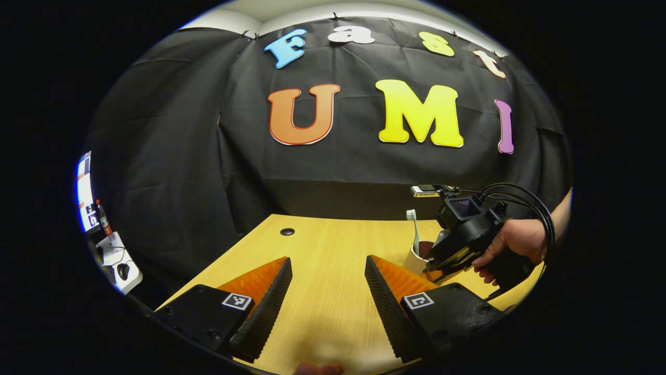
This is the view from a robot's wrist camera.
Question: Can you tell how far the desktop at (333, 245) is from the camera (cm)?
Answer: about 47.5 cm

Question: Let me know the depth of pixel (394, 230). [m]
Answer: about 0.564 m

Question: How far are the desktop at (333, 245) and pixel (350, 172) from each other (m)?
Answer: about 0.296 m

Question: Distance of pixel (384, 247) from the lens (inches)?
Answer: about 18.2 in

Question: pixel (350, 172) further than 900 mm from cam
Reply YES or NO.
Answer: NO

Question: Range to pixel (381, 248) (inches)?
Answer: about 17.9 in

